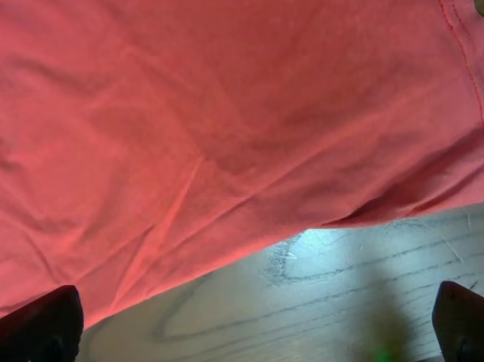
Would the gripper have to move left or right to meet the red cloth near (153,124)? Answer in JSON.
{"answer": "left"}
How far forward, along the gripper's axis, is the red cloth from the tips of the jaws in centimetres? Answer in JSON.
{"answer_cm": 16.9}
